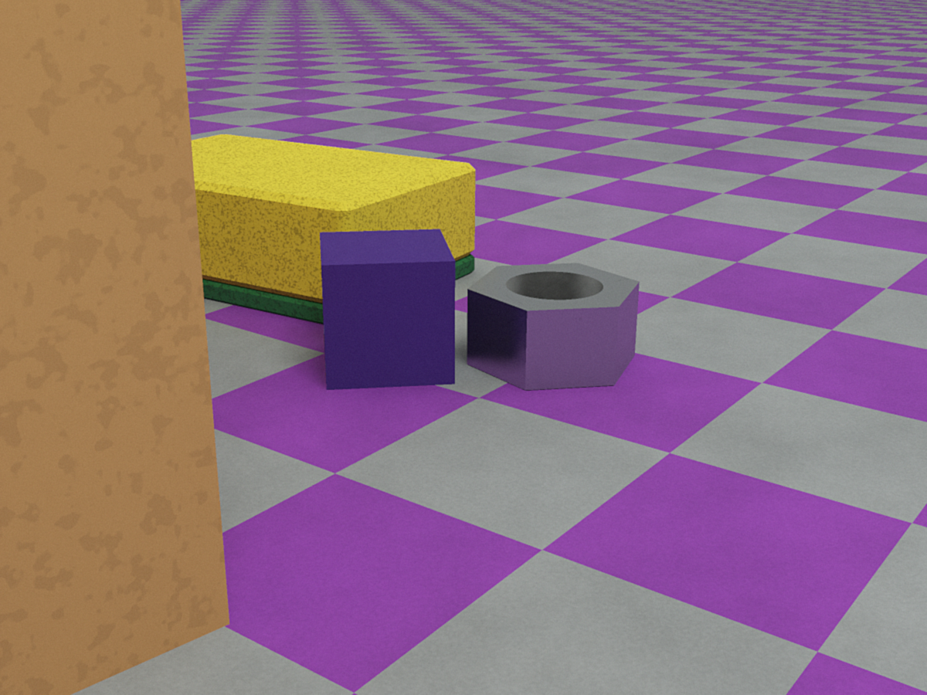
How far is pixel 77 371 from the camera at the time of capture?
14.6cm

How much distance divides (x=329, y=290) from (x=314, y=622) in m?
0.100

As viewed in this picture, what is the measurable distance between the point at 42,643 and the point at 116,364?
0.040m

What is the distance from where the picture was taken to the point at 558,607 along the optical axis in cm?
17.9

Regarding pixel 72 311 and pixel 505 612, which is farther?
pixel 505 612

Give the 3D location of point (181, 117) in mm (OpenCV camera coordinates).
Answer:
(-37, -30, 146)

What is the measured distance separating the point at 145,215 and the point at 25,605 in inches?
2.17

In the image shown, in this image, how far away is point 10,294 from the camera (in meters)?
0.137

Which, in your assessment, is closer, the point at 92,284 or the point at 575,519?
the point at 92,284

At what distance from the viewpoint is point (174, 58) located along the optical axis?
0.471ft

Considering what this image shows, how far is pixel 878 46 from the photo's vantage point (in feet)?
3.839

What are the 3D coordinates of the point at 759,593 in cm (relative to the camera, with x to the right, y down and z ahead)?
(4.9, 4.1, 18.3)

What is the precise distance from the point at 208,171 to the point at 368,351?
104 mm

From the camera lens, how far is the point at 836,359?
0.287 m

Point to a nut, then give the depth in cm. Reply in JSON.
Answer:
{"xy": [552, 328], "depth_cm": 26.1}

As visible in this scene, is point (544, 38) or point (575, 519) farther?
point (544, 38)

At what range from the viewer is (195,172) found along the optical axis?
333 mm

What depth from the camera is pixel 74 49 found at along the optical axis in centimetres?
13.4
